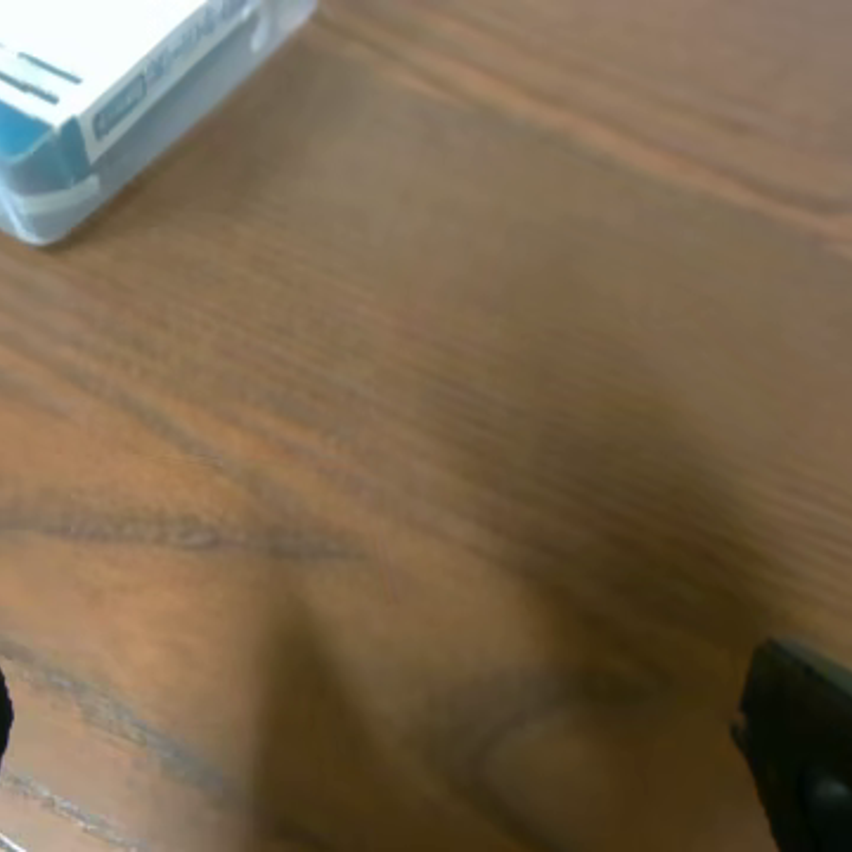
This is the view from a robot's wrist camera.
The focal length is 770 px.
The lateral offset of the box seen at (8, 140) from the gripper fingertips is 10.8cm to the left.
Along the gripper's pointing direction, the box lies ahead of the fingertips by 16.9cm.
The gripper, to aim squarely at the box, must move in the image up.
